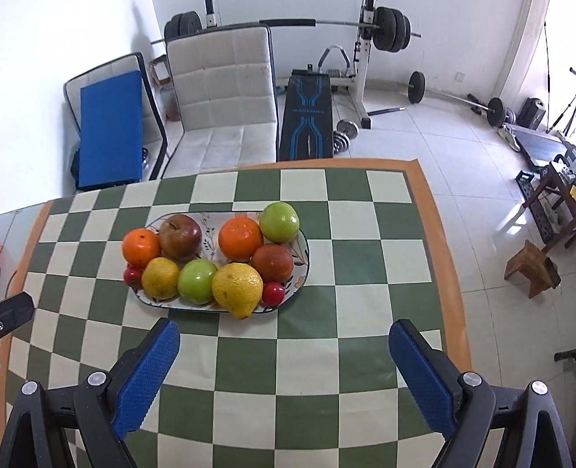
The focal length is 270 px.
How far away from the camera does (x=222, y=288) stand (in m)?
0.297

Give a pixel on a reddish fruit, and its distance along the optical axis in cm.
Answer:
[272,262], 33.0 cm

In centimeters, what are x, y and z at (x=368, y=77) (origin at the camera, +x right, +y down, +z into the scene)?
(67.7, -131.8, 195.1)

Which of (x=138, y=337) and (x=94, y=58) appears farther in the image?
(x=94, y=58)

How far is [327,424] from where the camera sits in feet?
0.899

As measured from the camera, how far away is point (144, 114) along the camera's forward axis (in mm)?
923

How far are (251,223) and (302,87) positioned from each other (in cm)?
156.6

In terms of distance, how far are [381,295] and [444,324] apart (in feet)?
0.354

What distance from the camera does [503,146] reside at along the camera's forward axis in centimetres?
170.8

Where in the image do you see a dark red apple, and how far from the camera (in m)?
(180, 235), 0.349 m

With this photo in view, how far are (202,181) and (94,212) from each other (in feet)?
0.799

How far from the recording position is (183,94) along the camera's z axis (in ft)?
3.013

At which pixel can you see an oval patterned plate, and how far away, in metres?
(302, 273), 0.357 metres

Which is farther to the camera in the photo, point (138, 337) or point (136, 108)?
point (136, 108)

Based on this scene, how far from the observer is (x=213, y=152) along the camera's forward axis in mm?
967

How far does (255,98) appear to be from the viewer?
957mm

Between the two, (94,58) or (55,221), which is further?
(94,58)

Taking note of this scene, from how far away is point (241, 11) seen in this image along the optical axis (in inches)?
56.52

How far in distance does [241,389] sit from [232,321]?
93mm

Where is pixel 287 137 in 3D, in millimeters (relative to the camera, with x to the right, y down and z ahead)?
(-1, -529, 1428)
